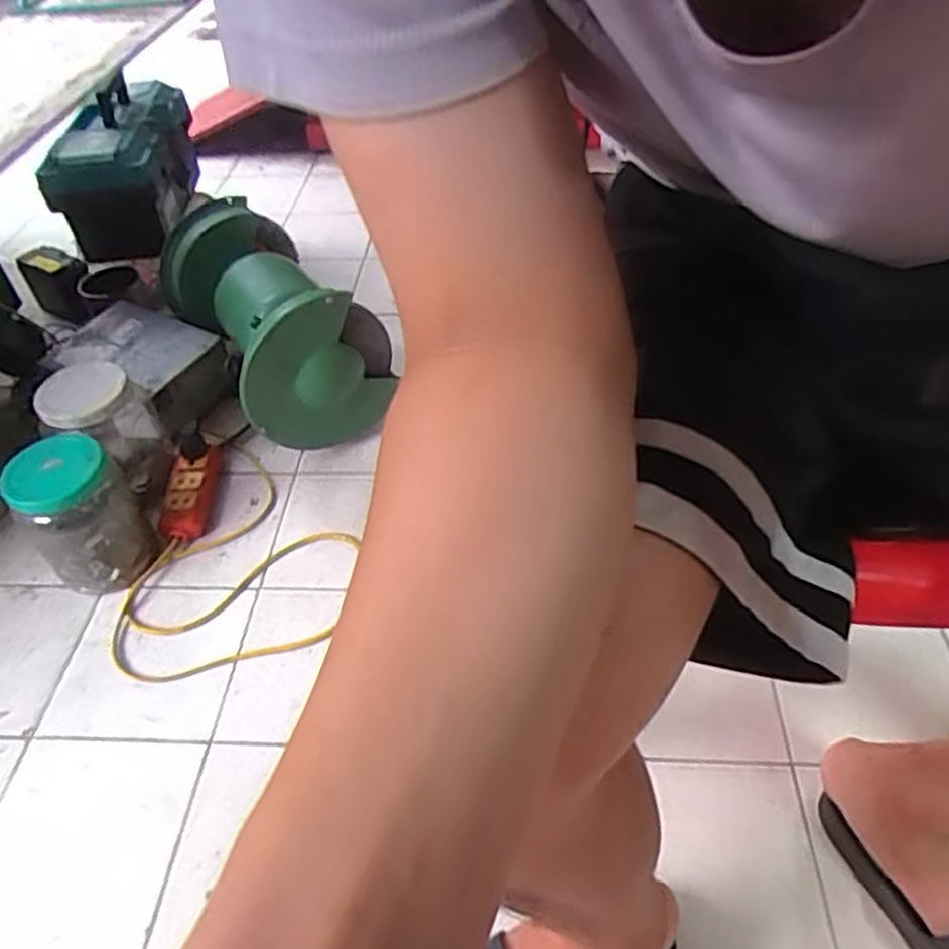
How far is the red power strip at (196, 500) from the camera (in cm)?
101.6
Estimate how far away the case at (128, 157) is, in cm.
117.7
